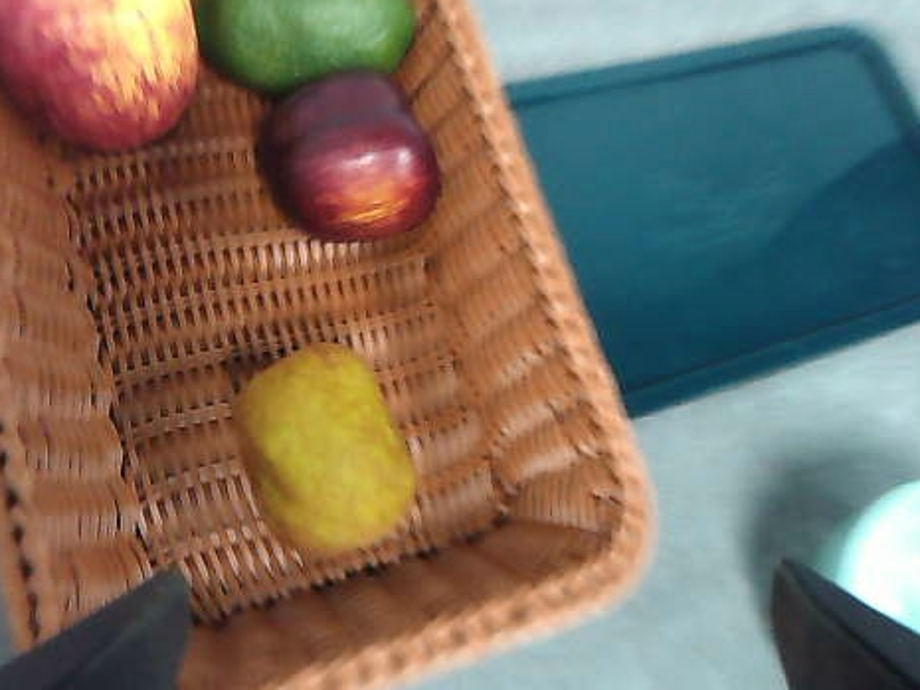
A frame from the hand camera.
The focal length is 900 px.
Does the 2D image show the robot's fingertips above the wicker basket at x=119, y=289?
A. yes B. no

B. no

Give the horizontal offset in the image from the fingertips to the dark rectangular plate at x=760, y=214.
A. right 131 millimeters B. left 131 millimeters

A. right 131 millimeters

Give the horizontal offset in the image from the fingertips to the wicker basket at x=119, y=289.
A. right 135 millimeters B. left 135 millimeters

B. left 135 millimeters

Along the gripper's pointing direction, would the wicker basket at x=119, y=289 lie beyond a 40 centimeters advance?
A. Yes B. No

B. No

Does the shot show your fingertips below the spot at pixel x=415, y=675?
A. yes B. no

B. no

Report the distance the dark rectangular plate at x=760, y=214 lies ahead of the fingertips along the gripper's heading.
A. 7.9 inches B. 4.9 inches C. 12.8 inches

C. 12.8 inches

